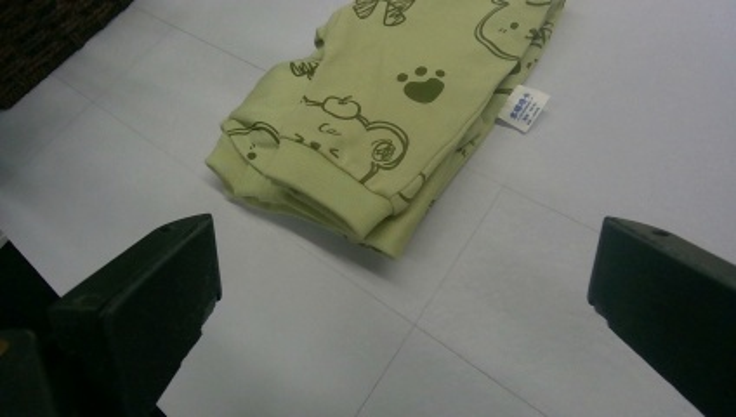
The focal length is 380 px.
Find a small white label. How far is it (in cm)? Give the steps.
Pixel: (528, 99)
Opposite edges: (512, 126), (533, 90)
Apparent size = √((533 - 512)² + (126 - 90)²) = 42 px
Actual size ≈ 2.5 cm
Distance from the camera = focal length · actual size / apparent size = 380 · 2.5 / 42 = 22.6 cm
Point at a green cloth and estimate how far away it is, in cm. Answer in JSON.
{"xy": [358, 125], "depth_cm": 20.5}
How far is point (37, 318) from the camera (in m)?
0.229
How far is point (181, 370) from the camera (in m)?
0.199
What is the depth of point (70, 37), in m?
0.318
